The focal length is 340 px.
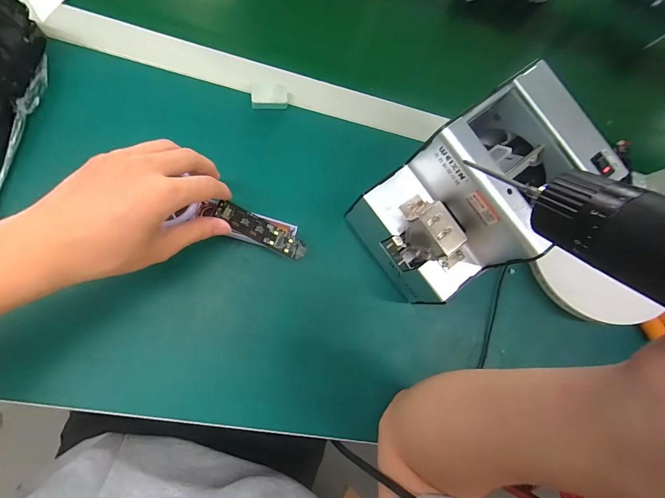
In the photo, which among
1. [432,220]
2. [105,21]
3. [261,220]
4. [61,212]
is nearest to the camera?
[61,212]

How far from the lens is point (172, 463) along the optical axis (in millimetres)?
345

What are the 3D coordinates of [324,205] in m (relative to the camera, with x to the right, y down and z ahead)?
(-0.009, -0.049, 0.381)

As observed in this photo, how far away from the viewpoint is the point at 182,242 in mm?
278

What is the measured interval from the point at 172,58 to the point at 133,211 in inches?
9.30

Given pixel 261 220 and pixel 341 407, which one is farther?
pixel 341 407

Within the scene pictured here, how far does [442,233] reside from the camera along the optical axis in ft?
0.961

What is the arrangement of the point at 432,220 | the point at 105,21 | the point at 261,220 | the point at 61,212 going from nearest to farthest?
1. the point at 61,212
2. the point at 432,220
3. the point at 261,220
4. the point at 105,21

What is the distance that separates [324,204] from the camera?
381 millimetres

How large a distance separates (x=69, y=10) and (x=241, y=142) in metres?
0.219

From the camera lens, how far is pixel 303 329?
0.375 m

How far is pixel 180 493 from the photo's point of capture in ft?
1.058

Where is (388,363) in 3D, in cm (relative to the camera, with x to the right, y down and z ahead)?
(6.1, 12.6, 37.3)

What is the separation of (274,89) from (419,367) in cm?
34.7

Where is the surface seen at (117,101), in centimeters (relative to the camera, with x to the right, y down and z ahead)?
(-23.1, -15.9, 36.5)

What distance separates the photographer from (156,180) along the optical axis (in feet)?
0.777

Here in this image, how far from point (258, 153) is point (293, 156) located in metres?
0.041

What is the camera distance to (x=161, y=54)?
37.0 cm

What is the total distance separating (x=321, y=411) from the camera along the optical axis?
35.9cm

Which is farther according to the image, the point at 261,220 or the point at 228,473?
the point at 228,473

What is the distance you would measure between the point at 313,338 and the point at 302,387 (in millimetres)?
52

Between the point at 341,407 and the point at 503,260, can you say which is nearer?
the point at 503,260

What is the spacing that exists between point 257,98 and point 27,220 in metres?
0.246
